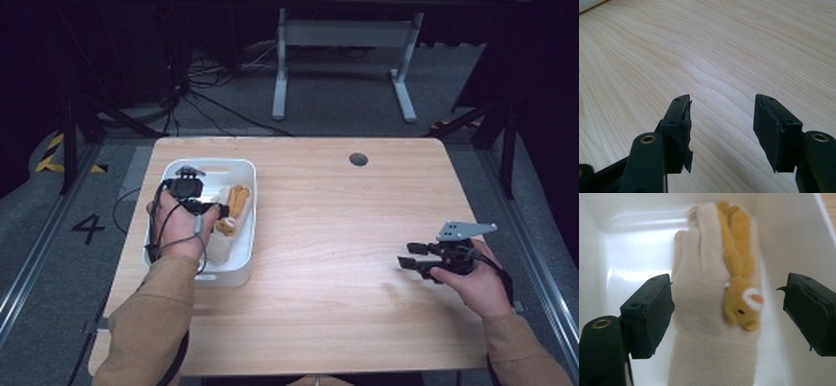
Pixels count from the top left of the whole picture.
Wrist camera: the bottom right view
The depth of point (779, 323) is 199 millimetres.
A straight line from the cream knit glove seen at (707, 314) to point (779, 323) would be 93 millimetres long.
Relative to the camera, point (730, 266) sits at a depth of 170 millimetres.
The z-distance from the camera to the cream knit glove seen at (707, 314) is 162 millimetres.
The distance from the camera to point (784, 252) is 226 millimetres.
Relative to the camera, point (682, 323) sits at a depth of 163 millimetres.
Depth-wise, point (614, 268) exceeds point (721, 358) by 41 millimetres.
